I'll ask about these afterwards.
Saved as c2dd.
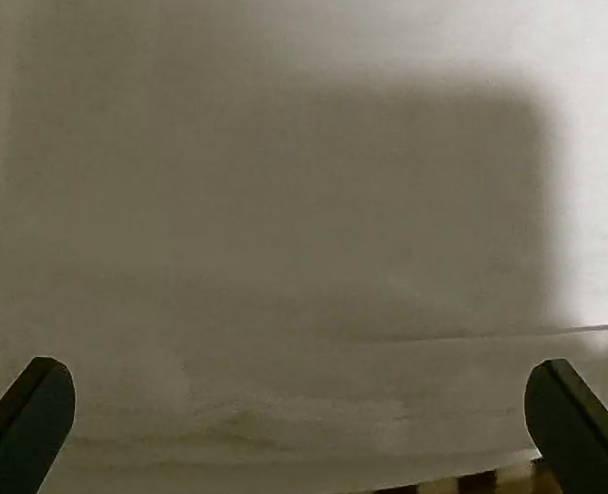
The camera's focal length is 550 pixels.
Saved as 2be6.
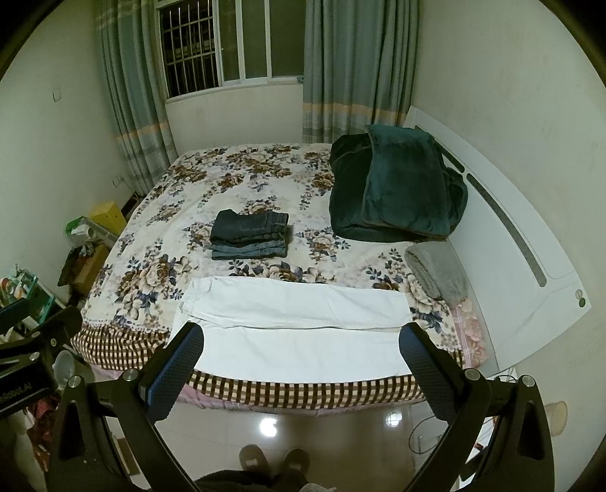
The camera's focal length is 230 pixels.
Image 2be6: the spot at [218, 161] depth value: 157.8 cm.
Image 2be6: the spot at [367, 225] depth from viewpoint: 102.0 cm.
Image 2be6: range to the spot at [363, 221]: 99.2 cm.
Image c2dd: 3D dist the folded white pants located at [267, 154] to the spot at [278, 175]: 0.7 cm.
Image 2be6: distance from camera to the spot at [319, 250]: 102.1 cm.
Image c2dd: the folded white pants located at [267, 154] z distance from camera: 14.7 cm.
